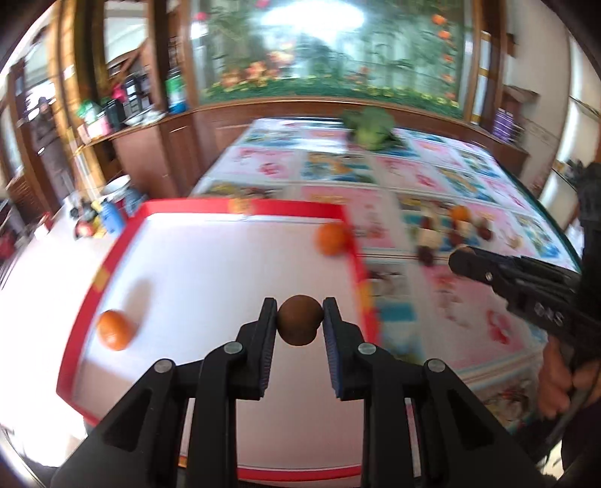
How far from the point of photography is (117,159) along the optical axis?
1.473 m

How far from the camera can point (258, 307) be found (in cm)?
19.5

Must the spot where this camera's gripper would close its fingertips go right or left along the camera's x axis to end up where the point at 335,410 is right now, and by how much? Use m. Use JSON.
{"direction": "right", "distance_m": 0.027}

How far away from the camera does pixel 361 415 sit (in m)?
0.131

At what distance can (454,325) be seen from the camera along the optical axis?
7.12 inches

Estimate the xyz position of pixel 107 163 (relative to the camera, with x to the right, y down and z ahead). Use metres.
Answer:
(-1.624, -0.715, 1.366)

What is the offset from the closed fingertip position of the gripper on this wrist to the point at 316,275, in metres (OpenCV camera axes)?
(0.019, -0.007, 0.093)

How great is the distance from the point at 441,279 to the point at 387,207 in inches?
5.41

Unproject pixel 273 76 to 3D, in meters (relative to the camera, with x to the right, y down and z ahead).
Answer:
(-0.144, -0.995, 1.070)

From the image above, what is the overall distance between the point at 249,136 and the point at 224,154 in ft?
0.396

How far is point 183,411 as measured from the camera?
0.055 metres

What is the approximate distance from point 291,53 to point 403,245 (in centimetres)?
132.3

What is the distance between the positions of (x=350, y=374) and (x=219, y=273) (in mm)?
180

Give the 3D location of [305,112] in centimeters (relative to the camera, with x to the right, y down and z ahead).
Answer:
(4.5, -77.6, 116.4)

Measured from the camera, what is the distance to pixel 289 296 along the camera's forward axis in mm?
205

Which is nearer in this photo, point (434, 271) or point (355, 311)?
point (355, 311)

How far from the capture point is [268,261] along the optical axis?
23.4cm

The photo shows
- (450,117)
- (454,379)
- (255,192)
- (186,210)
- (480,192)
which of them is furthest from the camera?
(450,117)

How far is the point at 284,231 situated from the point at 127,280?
0.626 ft

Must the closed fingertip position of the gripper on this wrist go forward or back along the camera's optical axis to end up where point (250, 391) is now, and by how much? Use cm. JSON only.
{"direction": "back", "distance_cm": 6.9}

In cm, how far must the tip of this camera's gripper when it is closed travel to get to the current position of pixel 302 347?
5.9

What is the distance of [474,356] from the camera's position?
0.153m

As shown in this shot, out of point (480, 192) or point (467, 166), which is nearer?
point (480, 192)

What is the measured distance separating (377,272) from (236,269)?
145 mm

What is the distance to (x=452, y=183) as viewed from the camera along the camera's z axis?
382mm

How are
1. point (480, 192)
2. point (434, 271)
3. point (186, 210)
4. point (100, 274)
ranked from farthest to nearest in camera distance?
point (480, 192), point (186, 210), point (434, 271), point (100, 274)

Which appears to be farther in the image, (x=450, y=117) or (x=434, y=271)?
(x=450, y=117)
